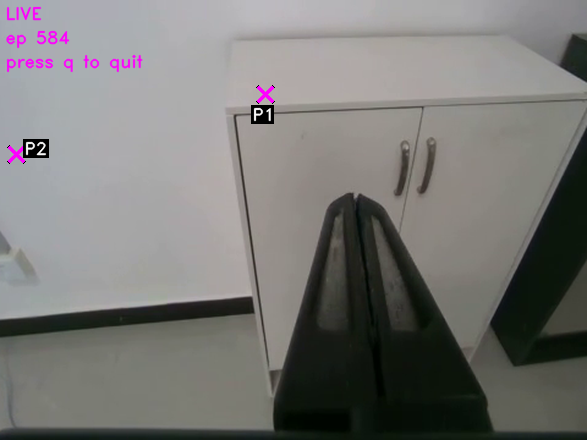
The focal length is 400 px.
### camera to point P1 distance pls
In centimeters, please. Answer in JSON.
{"answer_cm": 52.1}

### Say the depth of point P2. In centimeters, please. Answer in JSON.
{"answer_cm": 84.0}

